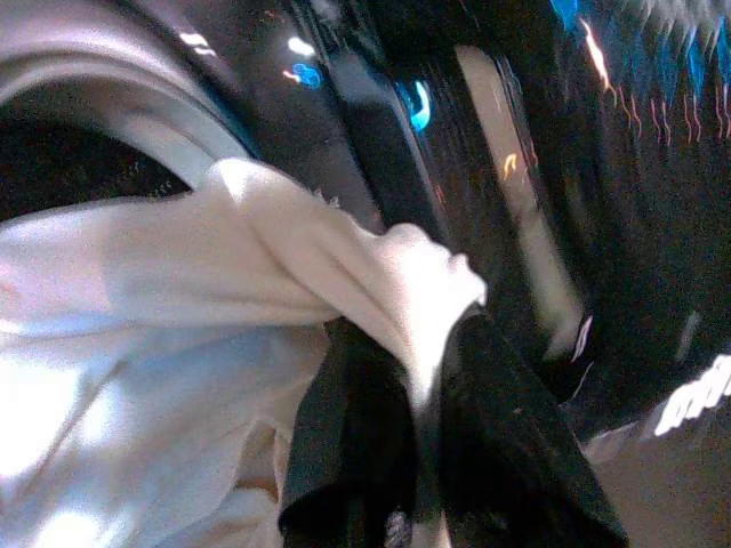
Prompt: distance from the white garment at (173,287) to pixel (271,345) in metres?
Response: 0.021

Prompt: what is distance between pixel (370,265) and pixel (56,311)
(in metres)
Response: 0.070

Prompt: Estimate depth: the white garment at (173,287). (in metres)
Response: 0.086

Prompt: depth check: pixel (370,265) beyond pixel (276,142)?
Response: No.

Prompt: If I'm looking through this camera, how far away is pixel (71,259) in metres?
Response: 0.090

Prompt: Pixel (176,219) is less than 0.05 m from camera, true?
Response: No.

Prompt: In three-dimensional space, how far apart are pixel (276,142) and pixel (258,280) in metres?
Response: 0.330

